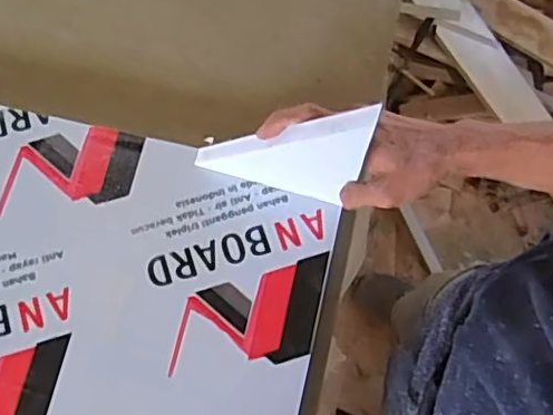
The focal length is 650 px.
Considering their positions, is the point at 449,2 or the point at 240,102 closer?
the point at 240,102

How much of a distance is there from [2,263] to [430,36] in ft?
3.145

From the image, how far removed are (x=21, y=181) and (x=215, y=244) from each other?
0.658 ft

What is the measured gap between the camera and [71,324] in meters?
0.586

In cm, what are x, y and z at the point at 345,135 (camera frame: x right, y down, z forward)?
(5.1, -5.3, 48.1)

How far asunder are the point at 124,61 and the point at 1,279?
265 mm

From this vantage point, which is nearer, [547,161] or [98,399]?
[547,161]

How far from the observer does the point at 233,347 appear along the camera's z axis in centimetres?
57.8

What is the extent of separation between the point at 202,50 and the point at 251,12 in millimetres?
73

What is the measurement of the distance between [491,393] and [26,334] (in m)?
0.396

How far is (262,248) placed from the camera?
607 mm

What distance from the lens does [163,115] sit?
69.4 cm

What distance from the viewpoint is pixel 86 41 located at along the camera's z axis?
71.2cm

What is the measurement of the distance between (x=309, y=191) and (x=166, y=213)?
5.42 inches

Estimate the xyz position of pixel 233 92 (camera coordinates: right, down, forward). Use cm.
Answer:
(-4.6, -12.5, 70.0)

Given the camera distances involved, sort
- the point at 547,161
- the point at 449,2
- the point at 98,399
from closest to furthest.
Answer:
1. the point at 547,161
2. the point at 98,399
3. the point at 449,2

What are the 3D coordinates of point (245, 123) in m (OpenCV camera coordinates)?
(-0.033, -0.090, 0.694)

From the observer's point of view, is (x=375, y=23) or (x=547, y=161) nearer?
(x=547, y=161)

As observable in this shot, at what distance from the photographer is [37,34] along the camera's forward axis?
2.336 ft

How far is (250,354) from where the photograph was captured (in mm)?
576

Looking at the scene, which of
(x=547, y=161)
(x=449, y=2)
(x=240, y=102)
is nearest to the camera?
(x=547, y=161)

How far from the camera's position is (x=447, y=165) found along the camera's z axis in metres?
0.526

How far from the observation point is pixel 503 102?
1.349m
